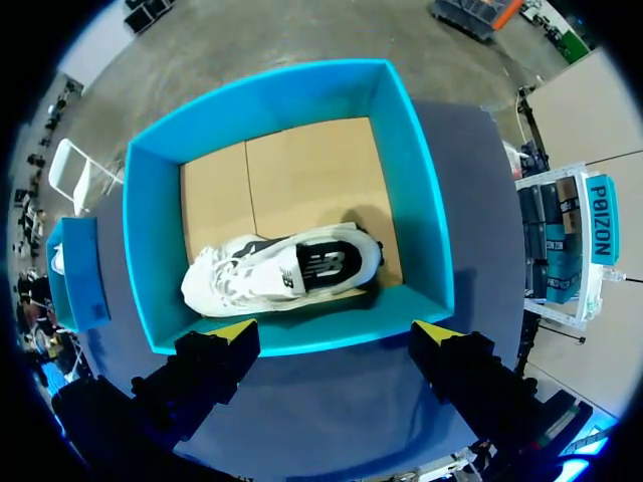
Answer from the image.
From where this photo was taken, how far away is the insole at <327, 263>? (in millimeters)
272 millimetres
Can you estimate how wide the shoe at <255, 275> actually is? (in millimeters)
79 millimetres
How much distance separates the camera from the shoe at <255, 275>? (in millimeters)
228 millimetres
